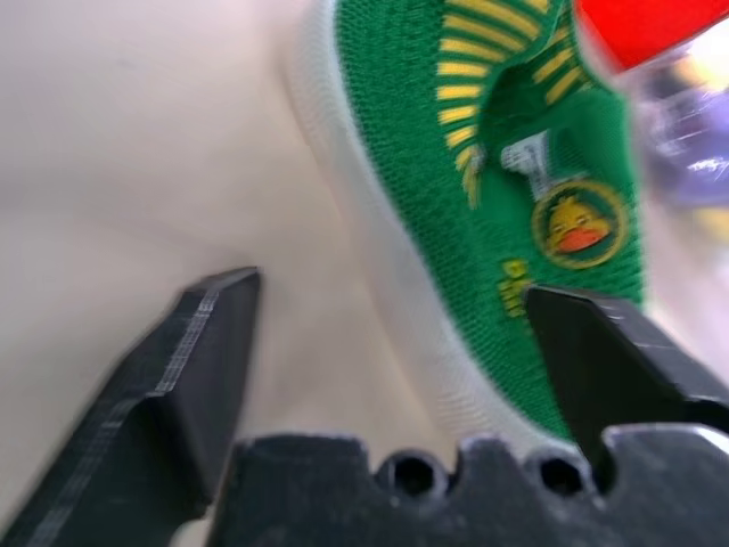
point (537, 39)-point (402, 173) closer to camera: point (402, 173)
point (190, 237) depth from viewpoint (mm): 101
estimated depth of point (234, 292) (mm): 83
